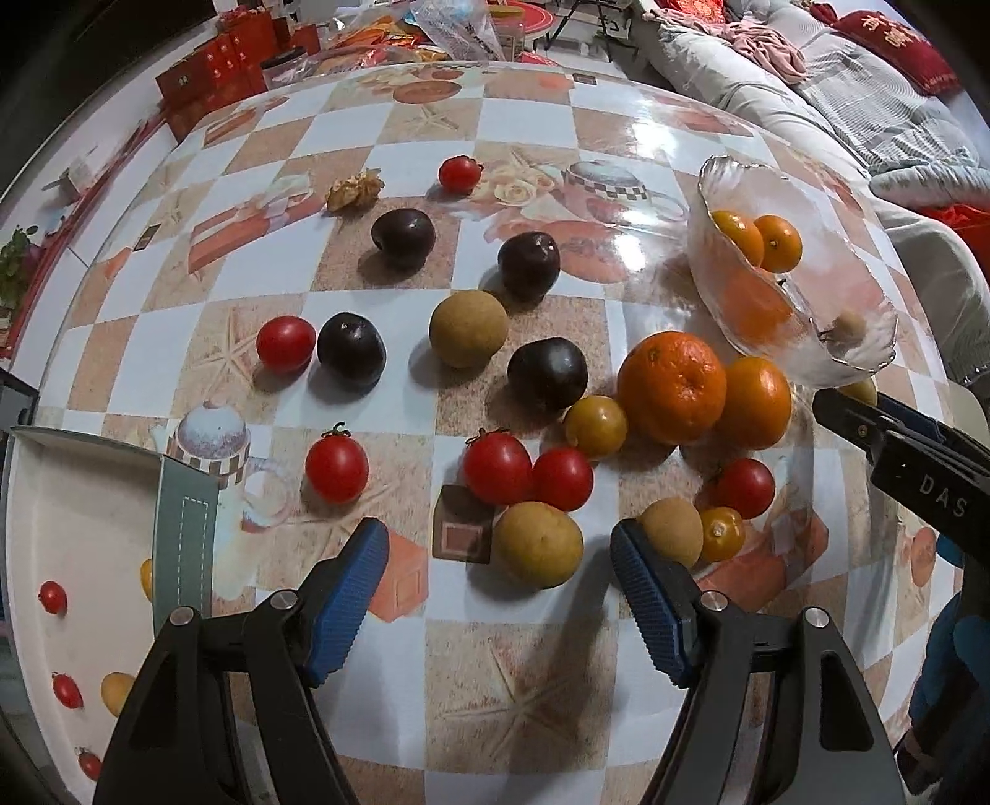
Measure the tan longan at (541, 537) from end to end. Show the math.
Physical size ≈ 2.3 cm
Opposite edges: (516, 576), (559, 510)
Apparent size = sqrt((559 - 516)^2 + (576 - 510)^2) = 79 px
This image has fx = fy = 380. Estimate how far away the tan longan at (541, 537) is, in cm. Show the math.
Distance = focal length * physical size / apparent size = 380 * 2.3 / 79 = 11.1 cm
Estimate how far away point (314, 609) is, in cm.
6.9
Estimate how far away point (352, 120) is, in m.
0.198
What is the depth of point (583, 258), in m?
0.162
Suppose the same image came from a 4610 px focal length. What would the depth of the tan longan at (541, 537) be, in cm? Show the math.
Distance = focal length * physical size / apparent size = 4610 * 2.3 / 79 = 134.2 cm
